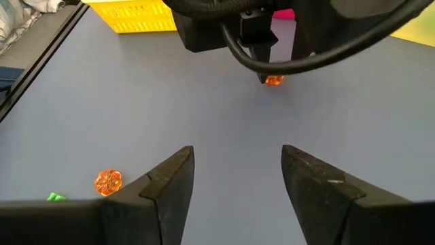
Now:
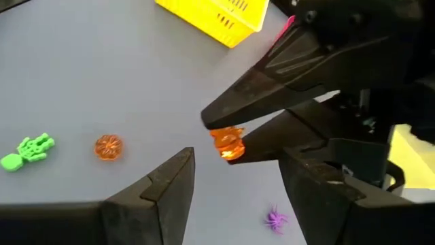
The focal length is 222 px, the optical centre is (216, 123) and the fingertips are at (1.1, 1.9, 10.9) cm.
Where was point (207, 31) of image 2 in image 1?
[169, 28]
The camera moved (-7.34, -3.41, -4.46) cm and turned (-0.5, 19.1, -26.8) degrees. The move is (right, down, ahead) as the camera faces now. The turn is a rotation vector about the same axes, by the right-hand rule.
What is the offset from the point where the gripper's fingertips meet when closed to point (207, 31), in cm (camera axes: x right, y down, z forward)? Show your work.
In image 1: (169, 28)
Lens distortion: small
Without the rotation = (169, 28) rotated by (0.5, -19.1, 26.8) degrees = (142, -14)
Parallax in x = 142 − 207 = -65 px
Pixels from centre = 142 − 216 = -74 px
Depth = (focal length × move right − pixels from centre × move ahead) / parallax = (222 × (-7.34) − (-74) × (-4.46)) / (-65) = (-1629.48 − 330.04) / (-65) = -1959.52 / (-65) = 30.1 cm
Right of the camera = (x − centre x) × depth / focal length = (207 − 216) × 30.1 / 222 = -1.2 cm
Down from the camera = (y − centre y) × depth / focal length = (31 − 123) × 30.1 / 222 = -12.5 cm
Offset = (right, down, depth) − fingertips = (-1.2, -12.5, 30.1) − (1.1, 1.9, 10.9) = (-2.3, -14.4, 19.2) cm
Between the fingers? no
